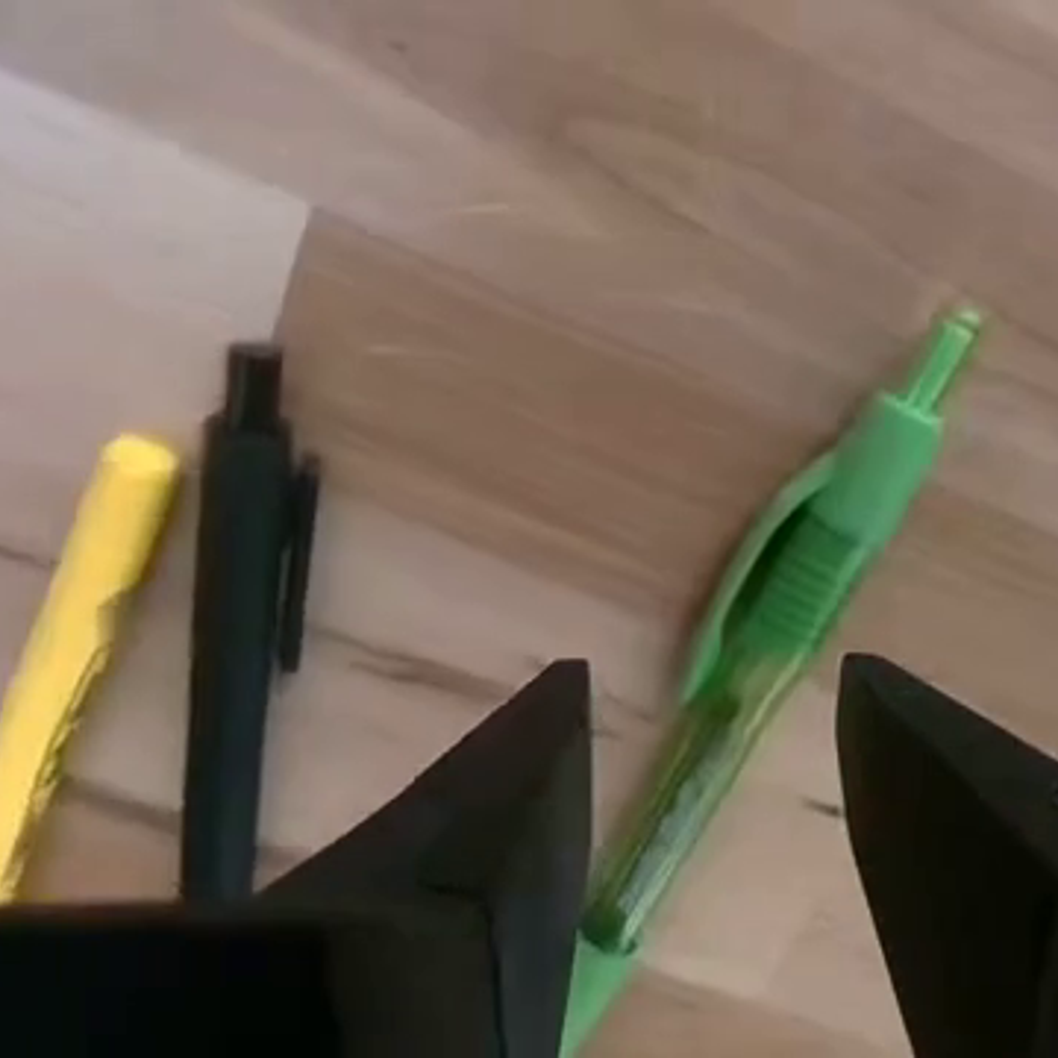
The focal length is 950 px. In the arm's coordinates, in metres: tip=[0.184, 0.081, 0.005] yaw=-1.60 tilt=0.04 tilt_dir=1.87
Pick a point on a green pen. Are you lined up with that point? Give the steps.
Green pen: at (815, 542)
Spot straight below the gripper: (702, 619)
Error right in the picture: about 0.014 m
Error up in the picture: about 0.011 m
Picture right, in the arm's axes = (cos(yaw), sin(yaw)) = (cos(-1.60), sin(-1.60)) = (-0.029, -1.000)
Picture up, in the arm's axes = (-sin(yaw), cos(yaw)) = (1.000, -0.029)
Move = error right * picture right + error up * picture up = 0.014 * (-0.029, -1.000) + 0.011 * (1.000, -0.029) = (0.011, -0.014) m
Goal = tip + move = (0.184, 0.081) + (0.011, -0.014) = (0.195, 0.067) m
Distance to move = sqrt(0.011^2 + (-0.014)^2) = 0.018 m
Lined up (within 0.02 m)? 0.018 < 0.02, so yes
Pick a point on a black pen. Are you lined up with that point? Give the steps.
Black pen: at (260, 495)
Spot straight below the gripper: (702, 619)
Error right in the picture: about -0.055 m
Error up in the picture: about 0.018 m
Picture right, in the arm's axes = (cos(yaw), sin(yaw)) = (cos(-1.60), sin(-1.60)) = (-0.029, -1.000)
Picture up, in the arm's axes = (-sin(yaw), cos(yaw)) = (1.000, -0.029)
Move = error right * picture right + error up * picture up = -0.055 * (-0.029, -1.000) + 0.018 * (1.000, -0.029) = (0.020, 0.054) m
Goal = tip + move = (0.184, 0.081) + (0.020, 0.054) = (0.204, 0.135) m
Distance to move = sqrt(0.020^2 + 0.054^2) = 0.058 m
Lined up (within 0.02 m)? 0.058 >= 0.02, so no
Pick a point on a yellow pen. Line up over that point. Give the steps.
Yellow pen: at (136, 474)
Spot straight below the gripper: (702, 619)
Error right in the picture: about -0.070 m
Error up in the picture: about 0.021 m
Picture right, in the arm's axes = (cos(yaw), sin(yaw)) = (cos(-1.60), sin(-1.60)) = (-0.029, -1.000)
Picture up, in the arm's axes = (-sin(yaw), cos(yaw)) = (1.000, -0.029)
Move = error right * picture right + error up * picture up = -0.070 * (-0.029, -1.000) + 0.021 * (1.000, -0.029) = (0.023, 0.069) m
Goal = tip + move = (0.184, 0.081) + (0.023, 0.069) = (0.207, 0.150) m
Distance to move = sqrt(0.023^2 + 0.069^2) = 0.073 m
Lined up before the move (within 0.02 m)? 0.073 >= 0.02, so no
